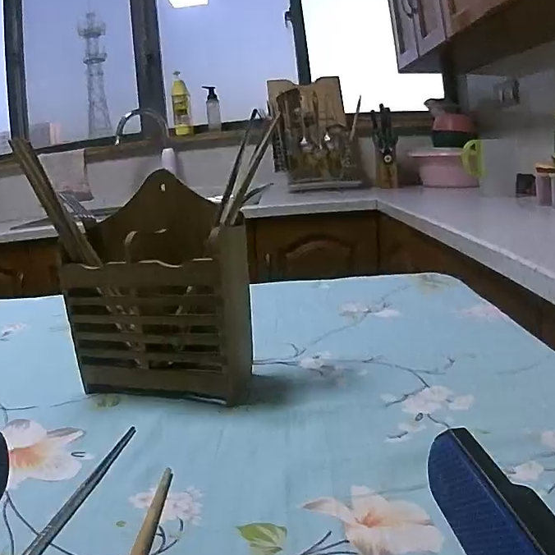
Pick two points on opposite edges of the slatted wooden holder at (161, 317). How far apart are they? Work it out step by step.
Real size: about 17.6 cm
Edges: (148, 176), (159, 393)
Apparent size = sqrt((159 - 148)^2 + (393 - 176)^2) = 217 px
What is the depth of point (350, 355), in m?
0.428
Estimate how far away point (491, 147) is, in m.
1.109
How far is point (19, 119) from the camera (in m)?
1.956
